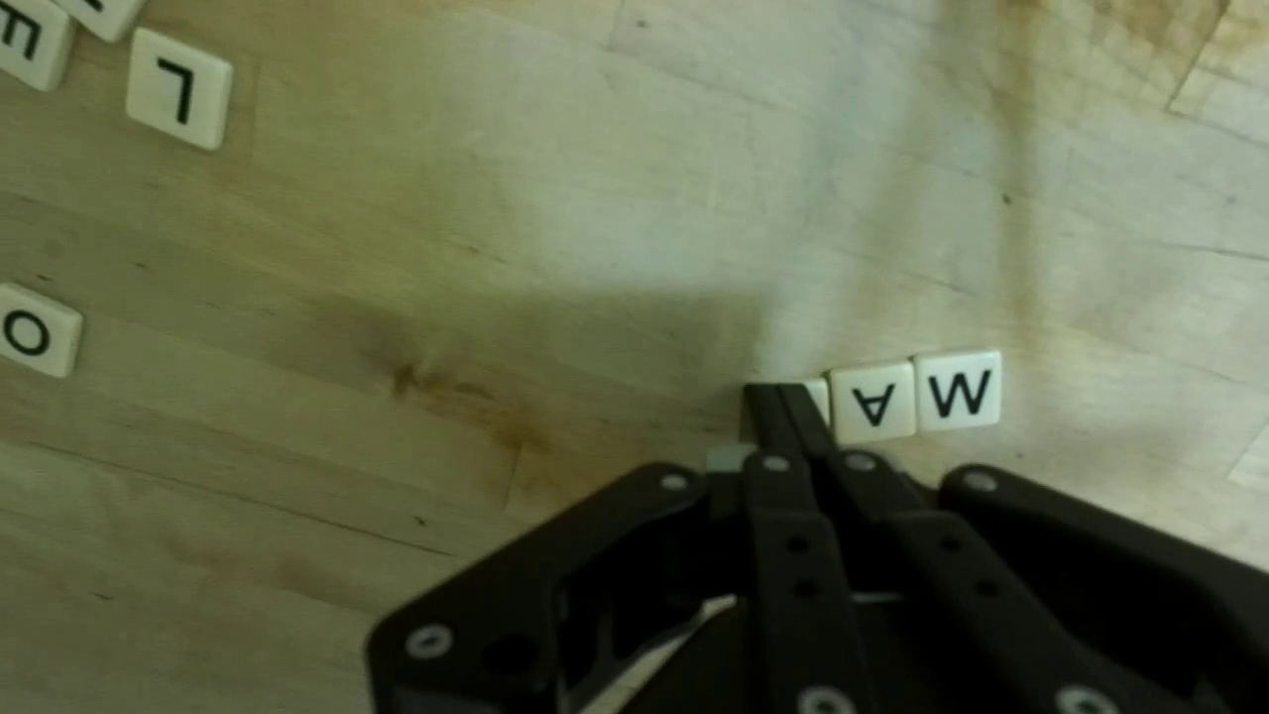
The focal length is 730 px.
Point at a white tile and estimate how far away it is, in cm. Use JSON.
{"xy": [178, 77], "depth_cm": 15.0}
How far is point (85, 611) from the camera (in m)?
0.22
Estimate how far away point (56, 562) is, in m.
0.21
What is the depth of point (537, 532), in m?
0.11
